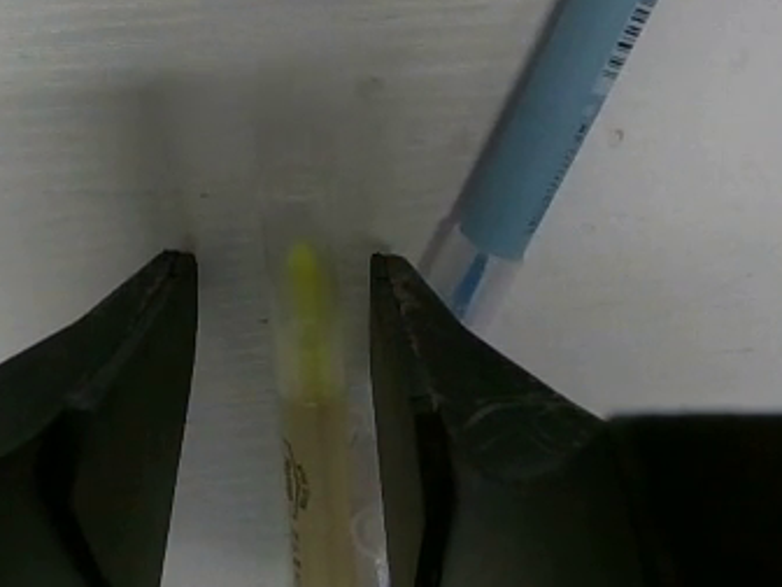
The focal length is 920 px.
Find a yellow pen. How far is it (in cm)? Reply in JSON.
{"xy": [313, 534], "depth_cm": 16.8}
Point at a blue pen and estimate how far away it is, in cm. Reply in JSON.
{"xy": [610, 10], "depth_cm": 13.2}
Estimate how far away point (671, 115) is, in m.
0.145
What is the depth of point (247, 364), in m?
0.159
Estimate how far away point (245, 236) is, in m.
0.149
